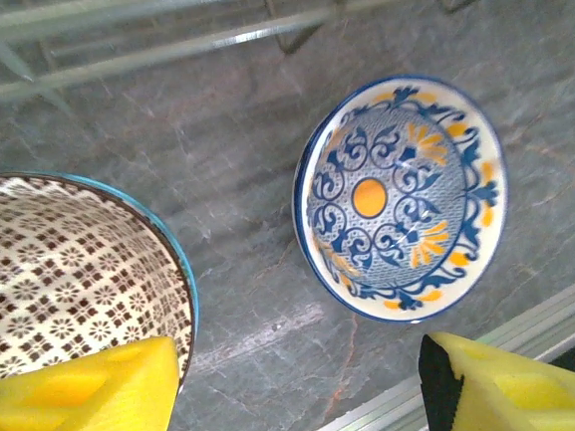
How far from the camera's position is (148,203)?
218 millimetres

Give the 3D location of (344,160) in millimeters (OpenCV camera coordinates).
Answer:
(32, -31, 223)

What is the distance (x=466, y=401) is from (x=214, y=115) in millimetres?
197

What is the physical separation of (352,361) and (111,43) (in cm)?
24.1

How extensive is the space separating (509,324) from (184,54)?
303mm

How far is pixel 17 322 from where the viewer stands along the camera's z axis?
0.18m

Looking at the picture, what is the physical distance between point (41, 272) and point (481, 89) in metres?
0.30

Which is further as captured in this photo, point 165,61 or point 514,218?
point 514,218

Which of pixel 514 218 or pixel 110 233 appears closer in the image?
pixel 110 233

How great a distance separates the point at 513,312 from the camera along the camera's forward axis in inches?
11.95

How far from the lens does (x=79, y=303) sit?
19.1 cm

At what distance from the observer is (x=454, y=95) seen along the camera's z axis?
0.19 meters

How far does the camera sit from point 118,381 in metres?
0.07

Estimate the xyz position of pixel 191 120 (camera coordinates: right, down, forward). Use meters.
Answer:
(-0.055, -0.054, 0.223)

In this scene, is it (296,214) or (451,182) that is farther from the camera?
(451,182)

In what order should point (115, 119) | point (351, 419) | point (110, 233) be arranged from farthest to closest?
1. point (351, 419)
2. point (115, 119)
3. point (110, 233)

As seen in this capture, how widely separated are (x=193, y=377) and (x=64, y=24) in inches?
8.10

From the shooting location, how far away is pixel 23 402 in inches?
2.58

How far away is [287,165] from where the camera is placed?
24.2 cm

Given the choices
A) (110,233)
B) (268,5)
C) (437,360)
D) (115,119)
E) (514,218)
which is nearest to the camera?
(437,360)

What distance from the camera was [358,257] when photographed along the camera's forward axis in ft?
0.75

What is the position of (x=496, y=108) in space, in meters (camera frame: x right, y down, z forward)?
(0.158, -0.080, 0.291)
